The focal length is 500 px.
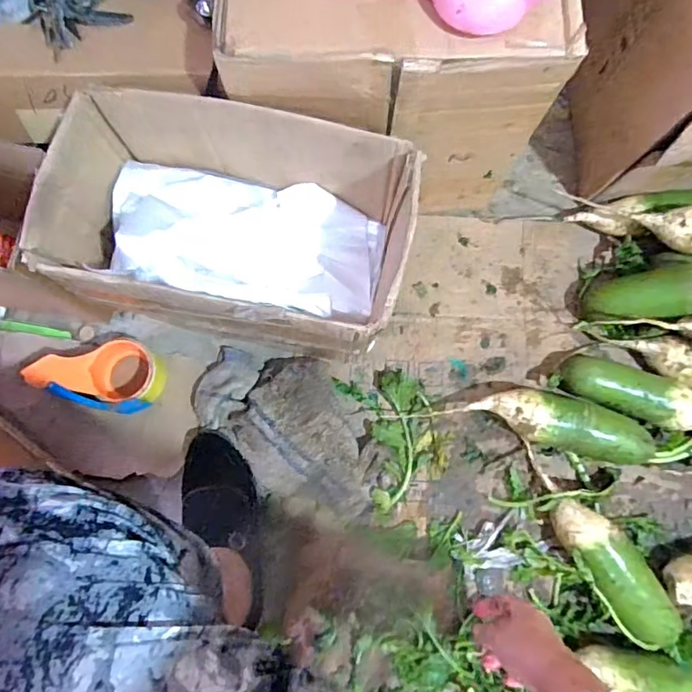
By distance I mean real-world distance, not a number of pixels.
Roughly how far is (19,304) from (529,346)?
69.9 cm

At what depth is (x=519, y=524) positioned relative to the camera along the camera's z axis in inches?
25.43

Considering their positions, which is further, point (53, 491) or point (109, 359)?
point (109, 359)

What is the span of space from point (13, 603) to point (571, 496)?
1.909 ft

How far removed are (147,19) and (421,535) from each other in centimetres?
66.6

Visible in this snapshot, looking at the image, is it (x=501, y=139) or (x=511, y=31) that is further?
(x=501, y=139)

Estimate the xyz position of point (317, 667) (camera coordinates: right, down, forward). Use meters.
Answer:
(-0.035, 0.388, 0.614)

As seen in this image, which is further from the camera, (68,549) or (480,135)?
(480,135)

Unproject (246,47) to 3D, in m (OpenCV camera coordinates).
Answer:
(-0.087, -0.259, 0.425)

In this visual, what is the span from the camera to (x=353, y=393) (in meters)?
0.671

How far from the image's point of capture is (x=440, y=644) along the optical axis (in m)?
0.604

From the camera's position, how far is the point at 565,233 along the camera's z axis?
2.431 feet

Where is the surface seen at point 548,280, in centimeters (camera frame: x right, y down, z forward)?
(28.4, -9.3, 71.5)

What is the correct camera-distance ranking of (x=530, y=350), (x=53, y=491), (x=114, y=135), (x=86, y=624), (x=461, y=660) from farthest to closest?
1. (x=530, y=350)
2. (x=461, y=660)
3. (x=114, y=135)
4. (x=53, y=491)
5. (x=86, y=624)

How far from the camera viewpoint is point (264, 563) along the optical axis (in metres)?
0.621

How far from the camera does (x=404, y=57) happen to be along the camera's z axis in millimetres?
431

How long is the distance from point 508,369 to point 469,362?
5.3 centimetres

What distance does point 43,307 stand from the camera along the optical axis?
664 mm

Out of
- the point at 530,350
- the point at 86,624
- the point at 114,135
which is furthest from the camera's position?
the point at 530,350

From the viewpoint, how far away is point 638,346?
672 millimetres

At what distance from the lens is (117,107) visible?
49.3cm

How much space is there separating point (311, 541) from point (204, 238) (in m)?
0.393

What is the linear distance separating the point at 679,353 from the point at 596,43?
42.4cm
